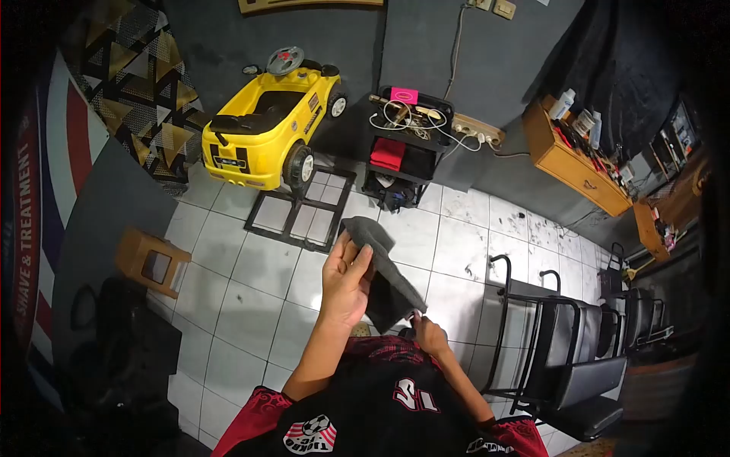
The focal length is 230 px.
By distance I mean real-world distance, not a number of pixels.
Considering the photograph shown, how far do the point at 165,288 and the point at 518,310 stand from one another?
2493mm

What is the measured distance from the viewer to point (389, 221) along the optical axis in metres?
1.454

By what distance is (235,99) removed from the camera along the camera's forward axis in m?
0.734

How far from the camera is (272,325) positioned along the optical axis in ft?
3.945

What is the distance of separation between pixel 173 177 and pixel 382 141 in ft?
4.839

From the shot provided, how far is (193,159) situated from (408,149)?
1.713 meters

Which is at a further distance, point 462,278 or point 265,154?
point 462,278

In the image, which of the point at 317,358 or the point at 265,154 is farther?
the point at 265,154

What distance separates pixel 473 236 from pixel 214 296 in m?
1.737

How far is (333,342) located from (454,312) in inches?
46.61

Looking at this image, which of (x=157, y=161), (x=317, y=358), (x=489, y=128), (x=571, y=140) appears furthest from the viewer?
(x=157, y=161)

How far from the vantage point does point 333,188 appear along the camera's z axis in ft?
4.941

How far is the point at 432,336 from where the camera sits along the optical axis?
0.461m

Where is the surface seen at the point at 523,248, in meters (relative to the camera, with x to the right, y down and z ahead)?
(1.201, 0.103, 1.415)

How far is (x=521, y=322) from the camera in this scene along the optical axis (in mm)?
1225

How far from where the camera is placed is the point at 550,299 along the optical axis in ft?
2.427

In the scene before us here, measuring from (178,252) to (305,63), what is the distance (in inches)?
56.82

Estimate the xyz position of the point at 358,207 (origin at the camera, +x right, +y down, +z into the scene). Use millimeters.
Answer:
(-16, -168, 1461)

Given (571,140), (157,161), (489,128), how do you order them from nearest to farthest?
1. (571,140)
2. (489,128)
3. (157,161)

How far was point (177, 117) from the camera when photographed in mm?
1224

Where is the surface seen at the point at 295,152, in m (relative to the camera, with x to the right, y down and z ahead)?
(-0.216, -0.268, 0.717)

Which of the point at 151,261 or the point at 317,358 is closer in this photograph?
the point at 317,358

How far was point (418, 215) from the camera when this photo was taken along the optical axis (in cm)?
145.0
